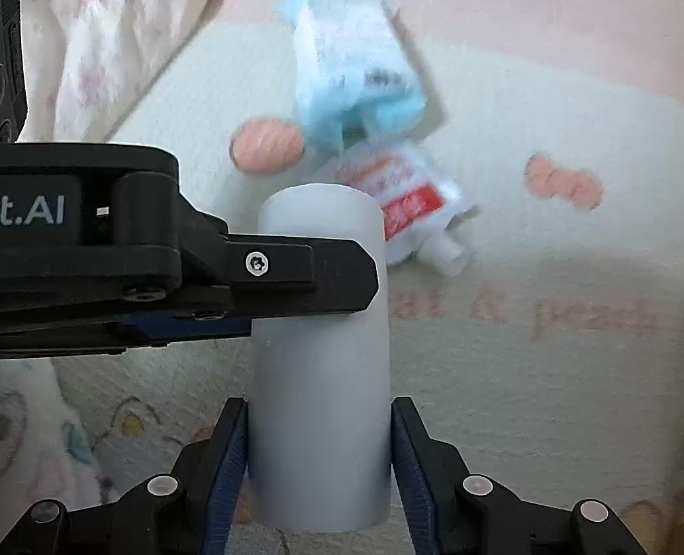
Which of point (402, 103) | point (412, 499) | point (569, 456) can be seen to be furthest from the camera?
point (402, 103)

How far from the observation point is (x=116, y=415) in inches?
7.25

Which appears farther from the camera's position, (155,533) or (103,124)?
(103,124)

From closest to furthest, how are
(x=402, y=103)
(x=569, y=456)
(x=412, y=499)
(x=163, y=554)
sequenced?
(x=163, y=554)
(x=412, y=499)
(x=569, y=456)
(x=402, y=103)

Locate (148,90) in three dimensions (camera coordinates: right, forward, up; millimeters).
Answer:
(-159, 290, 160)

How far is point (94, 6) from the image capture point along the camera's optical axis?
0.247m

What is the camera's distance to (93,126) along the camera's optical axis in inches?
10.24

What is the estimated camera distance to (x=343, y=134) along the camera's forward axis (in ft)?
0.744

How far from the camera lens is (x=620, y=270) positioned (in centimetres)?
20.0

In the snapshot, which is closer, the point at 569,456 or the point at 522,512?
the point at 522,512

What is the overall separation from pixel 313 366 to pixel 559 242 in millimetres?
176

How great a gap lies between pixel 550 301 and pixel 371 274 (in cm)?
13.5

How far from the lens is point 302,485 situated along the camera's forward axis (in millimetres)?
99

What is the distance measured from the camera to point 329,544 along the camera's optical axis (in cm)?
15.6

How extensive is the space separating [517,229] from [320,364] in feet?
0.530

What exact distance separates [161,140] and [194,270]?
0.768ft

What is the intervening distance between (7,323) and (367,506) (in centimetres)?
10.1

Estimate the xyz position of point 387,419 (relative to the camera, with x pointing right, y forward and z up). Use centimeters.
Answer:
(1.3, 11.1, -4.0)

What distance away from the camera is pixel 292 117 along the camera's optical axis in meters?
0.257

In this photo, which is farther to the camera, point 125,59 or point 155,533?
point 125,59

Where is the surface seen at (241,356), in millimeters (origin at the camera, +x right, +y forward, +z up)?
(-49, 194, -39)

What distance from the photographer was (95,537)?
0.056 metres

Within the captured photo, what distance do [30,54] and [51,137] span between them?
0.082 metres
